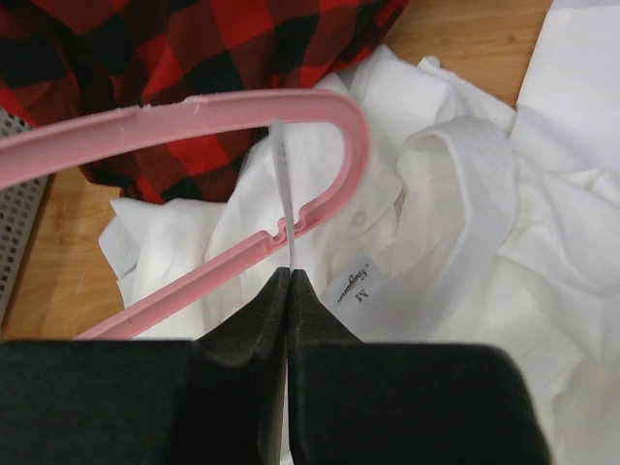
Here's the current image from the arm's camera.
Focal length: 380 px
Report the depth value at the point at (169, 418). Roughly is fine. Write numbers in words.
Answer:
Thirty millimetres
Is the point at (199, 177) more distant from the camera than 800 millimetres?
Answer:
No
Please determine how far apart the point at (199, 177) and the point at (612, 257) are. Roughly is fine. Write numbers in words.
Answer:
Two hundred ninety-two millimetres
checking depth order, the point at (159, 189) or the point at (612, 257) nearer the camera?
Answer:
The point at (612, 257)
What depth would a depth sensor at the camera report for the point at (609, 337)? Roughly is fine. Write numbers in words.
Answer:
One hundred fifty-three millimetres
In terms of distance from the camera, does the point at (261, 81) exceed the point at (471, 266)?
Answer:
Yes
